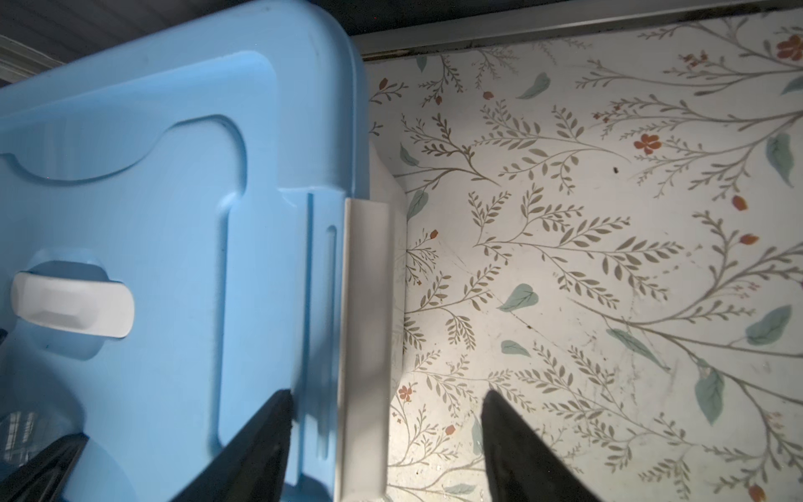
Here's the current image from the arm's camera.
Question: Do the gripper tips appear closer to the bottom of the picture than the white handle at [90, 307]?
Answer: Yes.

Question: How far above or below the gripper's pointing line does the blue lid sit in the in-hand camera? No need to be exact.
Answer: Up 0.07 metres.

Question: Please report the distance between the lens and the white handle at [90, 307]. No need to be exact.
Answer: About 0.14 metres.

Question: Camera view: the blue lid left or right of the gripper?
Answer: Left.

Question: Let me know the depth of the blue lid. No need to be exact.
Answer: About 0.12 metres.

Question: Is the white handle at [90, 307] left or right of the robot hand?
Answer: Left.

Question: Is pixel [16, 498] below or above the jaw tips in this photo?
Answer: Below.

